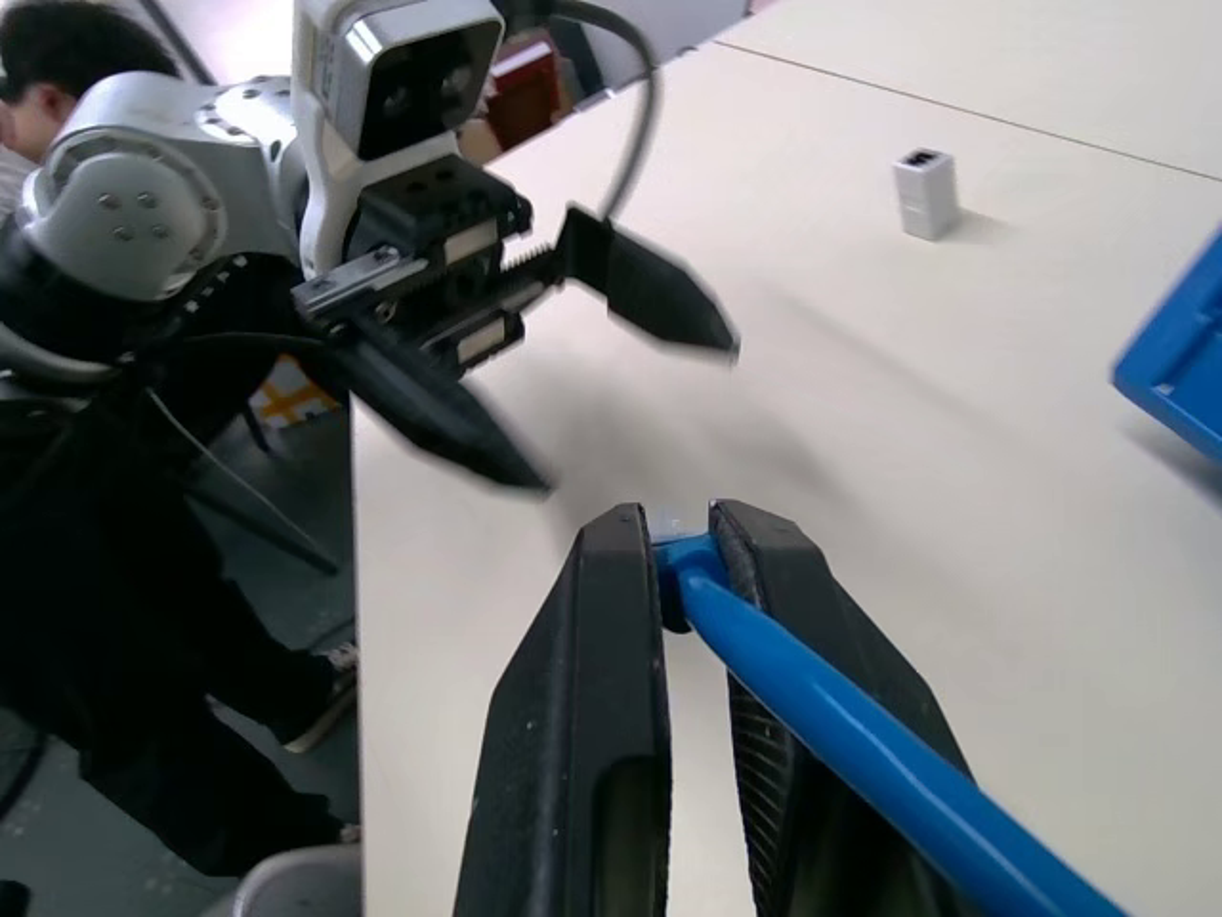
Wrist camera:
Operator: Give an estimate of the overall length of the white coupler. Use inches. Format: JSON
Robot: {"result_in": 1.5}
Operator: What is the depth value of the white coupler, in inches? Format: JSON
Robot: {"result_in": 12.7}
